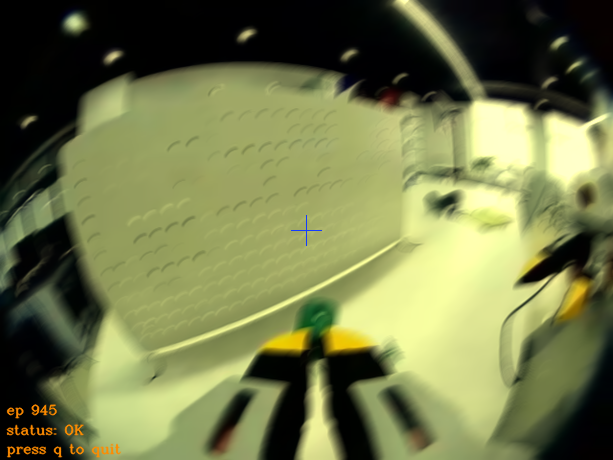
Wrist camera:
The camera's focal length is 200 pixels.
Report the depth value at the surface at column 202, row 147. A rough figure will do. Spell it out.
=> twenty-two centimetres
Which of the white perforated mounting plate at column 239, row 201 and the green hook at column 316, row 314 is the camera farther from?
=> the white perforated mounting plate
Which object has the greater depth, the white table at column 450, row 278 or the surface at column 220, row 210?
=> the white table at column 450, row 278
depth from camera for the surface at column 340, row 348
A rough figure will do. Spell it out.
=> eight centimetres
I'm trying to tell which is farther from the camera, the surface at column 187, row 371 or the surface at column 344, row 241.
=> the surface at column 344, row 241
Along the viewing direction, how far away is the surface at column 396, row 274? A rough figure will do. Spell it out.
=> forty-two centimetres
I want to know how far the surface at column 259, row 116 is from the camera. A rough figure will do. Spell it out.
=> twenty-five centimetres
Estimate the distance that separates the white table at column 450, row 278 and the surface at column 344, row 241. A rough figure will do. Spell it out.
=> twenty-six centimetres
